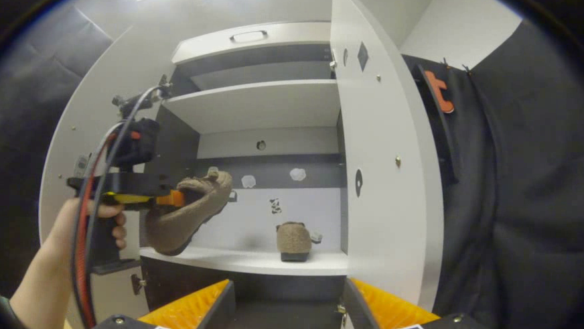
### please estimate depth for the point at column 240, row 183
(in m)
0.679

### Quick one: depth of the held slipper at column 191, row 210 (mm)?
285

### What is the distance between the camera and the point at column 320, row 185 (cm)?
64.7

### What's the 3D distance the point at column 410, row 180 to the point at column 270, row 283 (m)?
0.570

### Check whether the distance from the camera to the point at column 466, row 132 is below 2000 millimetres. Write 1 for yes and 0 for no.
1

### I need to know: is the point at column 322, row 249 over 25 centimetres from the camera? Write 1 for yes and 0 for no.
1

